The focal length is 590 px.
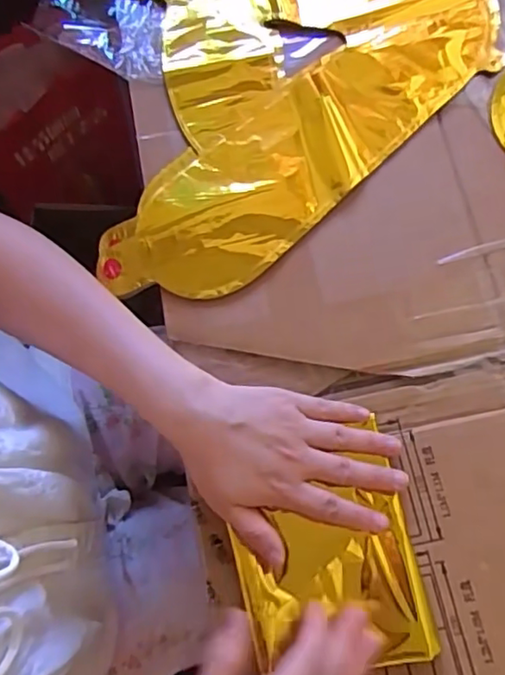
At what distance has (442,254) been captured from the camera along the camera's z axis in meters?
0.46

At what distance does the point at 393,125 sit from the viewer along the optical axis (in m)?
0.48

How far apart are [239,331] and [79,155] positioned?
762 millimetres

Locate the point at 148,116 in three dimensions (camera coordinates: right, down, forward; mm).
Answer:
(-88, -189, 495)

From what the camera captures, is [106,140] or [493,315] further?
[106,140]

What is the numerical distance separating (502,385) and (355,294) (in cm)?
12.4

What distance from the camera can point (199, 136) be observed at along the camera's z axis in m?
0.48

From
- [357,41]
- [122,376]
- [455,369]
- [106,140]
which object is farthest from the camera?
[106,140]

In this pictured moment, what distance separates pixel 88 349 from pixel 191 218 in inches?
5.31

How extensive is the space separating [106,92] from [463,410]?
2.922ft

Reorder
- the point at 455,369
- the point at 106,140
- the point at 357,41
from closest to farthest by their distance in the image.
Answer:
the point at 455,369, the point at 357,41, the point at 106,140

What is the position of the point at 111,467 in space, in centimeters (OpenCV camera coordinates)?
(-14.2, 13.0, 60.5)

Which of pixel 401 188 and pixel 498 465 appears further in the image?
pixel 401 188

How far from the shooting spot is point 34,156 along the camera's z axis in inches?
39.07

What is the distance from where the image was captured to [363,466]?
410mm

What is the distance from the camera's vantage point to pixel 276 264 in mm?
454

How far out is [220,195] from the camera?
0.47m

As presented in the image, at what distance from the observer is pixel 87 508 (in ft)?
1.51

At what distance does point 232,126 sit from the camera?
1.592ft

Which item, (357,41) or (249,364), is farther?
(357,41)

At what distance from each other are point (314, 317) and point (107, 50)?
0.29 metres

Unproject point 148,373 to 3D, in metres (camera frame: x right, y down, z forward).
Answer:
(-0.069, 0.024, 0.393)

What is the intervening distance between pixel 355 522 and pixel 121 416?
26.1 cm
